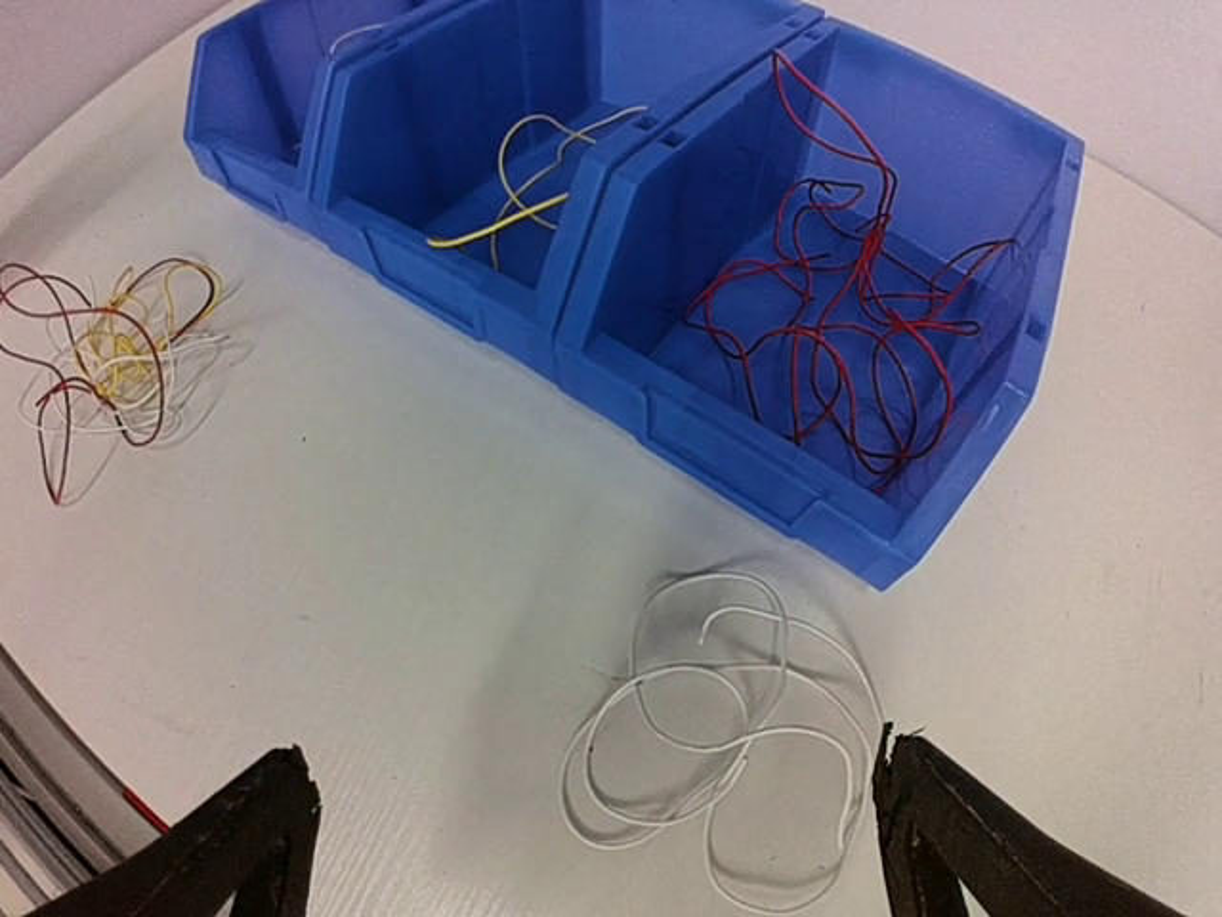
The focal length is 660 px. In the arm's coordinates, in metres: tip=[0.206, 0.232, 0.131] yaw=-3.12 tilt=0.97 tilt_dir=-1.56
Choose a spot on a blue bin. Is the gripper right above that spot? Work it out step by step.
Blue bin: at (986, 170)
Where the gripper would land: (593, 794)
Offset right in the image ≈ 0.210 m
Offset up in the image ≈ 0.266 m
Image right, in the arm's axes = (cos(yaw), sin(yaw)) = (cos(-3.12), sin(-3.12)) = (-1.000, -0.022)
Image up, in the arm's axes = (-sin(yaw), cos(yaw)) = (0.022, -1.000)
Move = offset right × image right + offset up × image up = 0.210 × (-1.000, -0.022) + 0.266 × (0.022, -1.000) = (-0.204, -0.271) m
Target = tip + move = (0.206, 0.232) + (-0.204, -0.271) = (0.002, -0.039) m
Distance to move = √((-0.204)² + (-0.271)²) = 0.339 m
Lined up (within 0.02 m)? 0.339 ≥ 0.02, so no
